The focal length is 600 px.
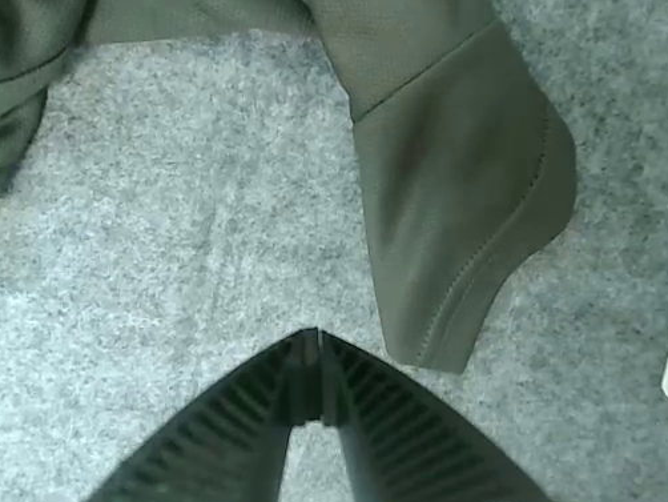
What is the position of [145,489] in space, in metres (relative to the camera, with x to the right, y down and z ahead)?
(-0.026, 0.033, 0.084)

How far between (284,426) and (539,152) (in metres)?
0.115

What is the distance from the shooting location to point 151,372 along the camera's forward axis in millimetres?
220

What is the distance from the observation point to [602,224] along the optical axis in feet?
0.664

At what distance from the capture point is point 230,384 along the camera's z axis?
0.361 ft

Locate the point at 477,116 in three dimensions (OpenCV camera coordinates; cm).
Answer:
(4.0, -3.8, 16.8)

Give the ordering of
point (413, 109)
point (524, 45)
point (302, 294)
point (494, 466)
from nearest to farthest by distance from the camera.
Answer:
1. point (494, 466)
2. point (413, 109)
3. point (524, 45)
4. point (302, 294)

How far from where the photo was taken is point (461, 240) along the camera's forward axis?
0.186 meters

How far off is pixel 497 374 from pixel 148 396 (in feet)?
0.417

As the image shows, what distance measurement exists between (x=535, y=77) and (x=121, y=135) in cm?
13.6

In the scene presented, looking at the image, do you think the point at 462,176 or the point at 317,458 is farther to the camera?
the point at 317,458

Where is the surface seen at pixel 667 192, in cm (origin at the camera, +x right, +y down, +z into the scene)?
(11.1, -2.0, 19.7)

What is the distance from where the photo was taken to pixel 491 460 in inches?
3.51

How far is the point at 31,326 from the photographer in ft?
0.712

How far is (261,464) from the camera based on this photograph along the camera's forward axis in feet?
0.295

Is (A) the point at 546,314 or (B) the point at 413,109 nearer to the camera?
(B) the point at 413,109

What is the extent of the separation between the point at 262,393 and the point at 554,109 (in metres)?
0.131

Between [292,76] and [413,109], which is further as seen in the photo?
[292,76]

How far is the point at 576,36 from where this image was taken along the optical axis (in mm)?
188

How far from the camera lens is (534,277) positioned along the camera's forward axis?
0.208 meters

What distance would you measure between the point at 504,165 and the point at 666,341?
0.321 ft

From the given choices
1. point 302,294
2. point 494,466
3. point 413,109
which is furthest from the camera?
point 302,294

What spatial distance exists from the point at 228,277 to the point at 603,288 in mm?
131
